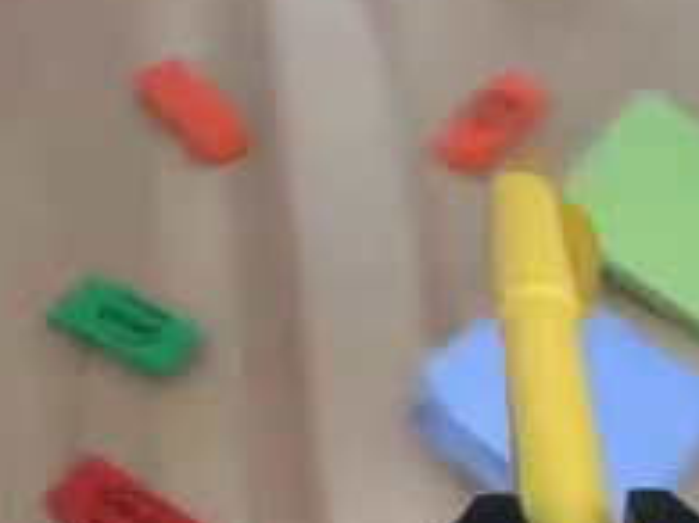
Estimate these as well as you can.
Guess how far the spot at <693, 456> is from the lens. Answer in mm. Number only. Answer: 337
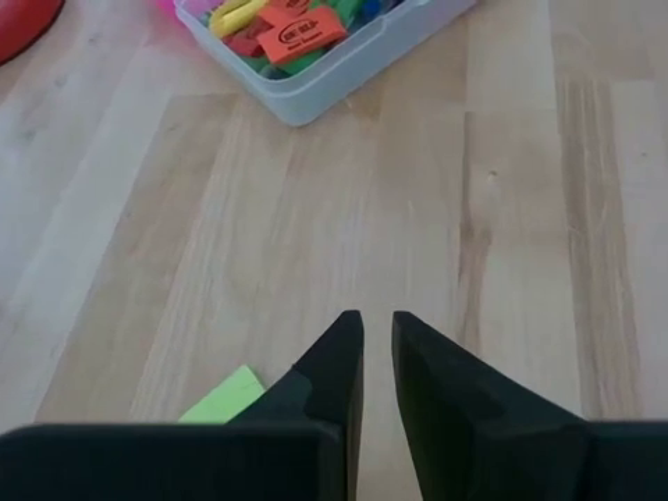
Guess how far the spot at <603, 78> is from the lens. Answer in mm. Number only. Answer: 239
